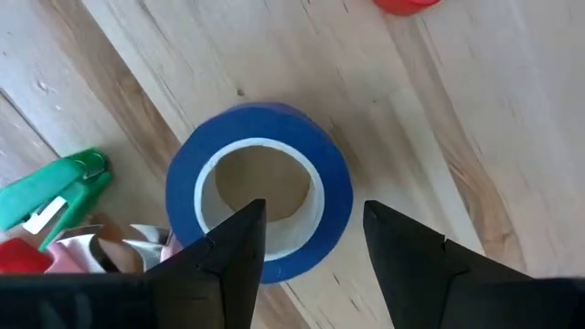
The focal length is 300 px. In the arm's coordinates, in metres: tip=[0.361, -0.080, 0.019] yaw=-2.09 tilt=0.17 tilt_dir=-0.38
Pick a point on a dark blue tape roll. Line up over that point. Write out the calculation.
Dark blue tape roll: pixel (333, 192)
Where the gripper would land: (321, 218)
Offset right in the picture ≈ 0.003 m
Offset up in the picture ≈ 0.013 m
Picture right, in the arm's axes = (cos(yaw), sin(yaw)) = (cos(-2.09), sin(-2.09)) = (-0.496, -0.868)
Picture up, in the arm's axes = (-sin(yaw), cos(yaw)) = (0.868, -0.496)
Move = offset right · picture right + offset up · picture up = 0.003 · (-0.496, -0.868) + 0.013 · (0.868, -0.496) = (0.010, -0.009) m
Target = tip + move = (0.361, -0.080) + (0.010, -0.009) = (0.371, -0.089) m
Distance to move = √(0.010² + (-0.009)²) = 0.013 m
Lined up already (within 0.02 m)? 0.013 < 0.02, so yes
